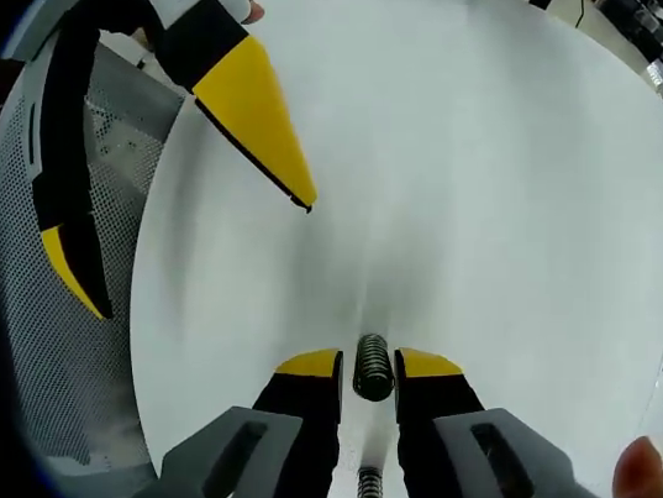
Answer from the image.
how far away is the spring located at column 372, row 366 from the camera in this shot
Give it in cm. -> The depth is 10.4 cm.
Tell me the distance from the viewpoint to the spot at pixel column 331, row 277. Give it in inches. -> It's roughly 5.6 in from the lens.
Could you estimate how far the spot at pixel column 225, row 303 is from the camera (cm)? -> Roughly 14.8 cm from the viewpoint.
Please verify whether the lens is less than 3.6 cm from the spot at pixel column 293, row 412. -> no
